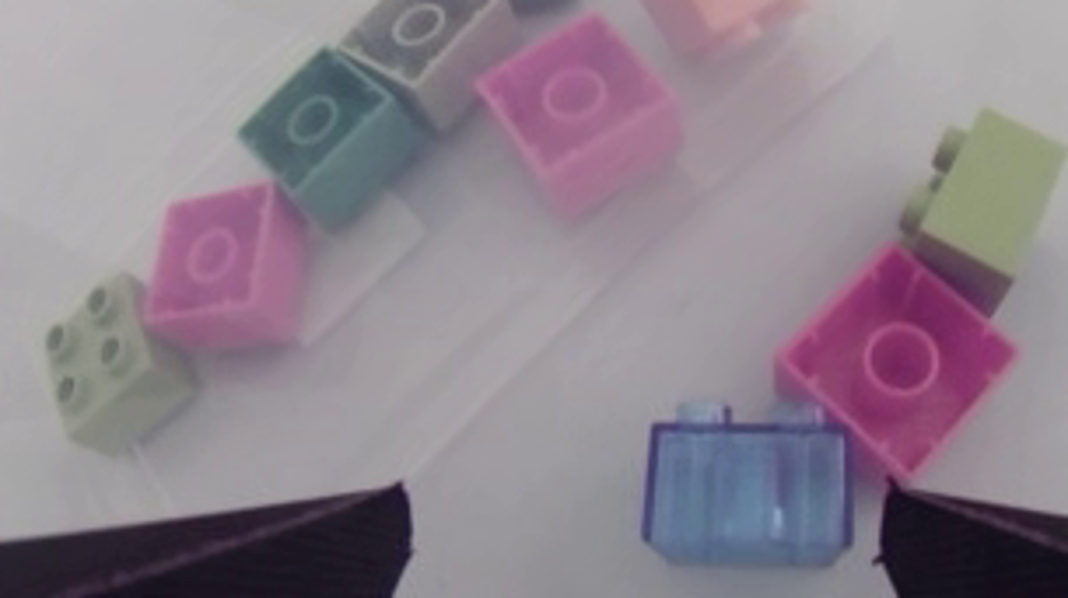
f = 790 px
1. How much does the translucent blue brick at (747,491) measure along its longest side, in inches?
1.2
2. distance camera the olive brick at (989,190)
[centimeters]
12.9
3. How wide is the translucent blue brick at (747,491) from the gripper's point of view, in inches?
0.9
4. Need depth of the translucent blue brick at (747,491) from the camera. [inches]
4.6
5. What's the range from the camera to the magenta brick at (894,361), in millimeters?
133
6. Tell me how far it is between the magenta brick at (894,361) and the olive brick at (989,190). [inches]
1.4
